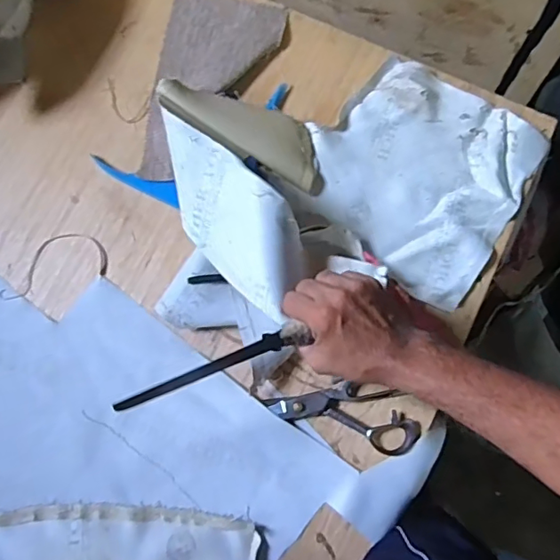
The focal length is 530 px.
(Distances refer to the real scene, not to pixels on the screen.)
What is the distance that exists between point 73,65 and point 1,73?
0.333ft

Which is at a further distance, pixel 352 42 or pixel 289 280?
pixel 352 42

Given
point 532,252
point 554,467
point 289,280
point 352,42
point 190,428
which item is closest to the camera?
point 554,467

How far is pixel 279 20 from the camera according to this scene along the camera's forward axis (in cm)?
66.5

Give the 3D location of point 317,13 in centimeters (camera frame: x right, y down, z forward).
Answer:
(6.3, -43.1, 83.6)

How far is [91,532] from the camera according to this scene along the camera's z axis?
575 mm

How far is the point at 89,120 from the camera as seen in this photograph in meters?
0.667

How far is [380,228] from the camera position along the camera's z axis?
619 mm

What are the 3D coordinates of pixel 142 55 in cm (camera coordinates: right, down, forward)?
(-17.4, -28.8, 67.7)

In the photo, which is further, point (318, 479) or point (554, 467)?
point (318, 479)

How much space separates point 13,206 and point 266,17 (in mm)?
391

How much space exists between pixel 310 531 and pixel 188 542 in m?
0.128

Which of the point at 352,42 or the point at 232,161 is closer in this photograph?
the point at 232,161

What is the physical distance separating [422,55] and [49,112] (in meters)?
0.551

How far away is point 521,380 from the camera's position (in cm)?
42.3

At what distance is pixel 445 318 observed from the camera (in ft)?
1.954

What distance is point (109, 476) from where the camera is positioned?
0.589 metres

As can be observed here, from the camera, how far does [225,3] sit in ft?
2.218

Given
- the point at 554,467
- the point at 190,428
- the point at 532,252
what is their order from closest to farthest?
1. the point at 554,467
2. the point at 190,428
3. the point at 532,252

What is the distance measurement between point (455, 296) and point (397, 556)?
27.8 centimetres

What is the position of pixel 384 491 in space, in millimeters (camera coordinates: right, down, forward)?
(113, 225, 562)

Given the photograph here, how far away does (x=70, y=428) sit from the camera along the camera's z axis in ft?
1.972

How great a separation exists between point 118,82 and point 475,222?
0.475 m
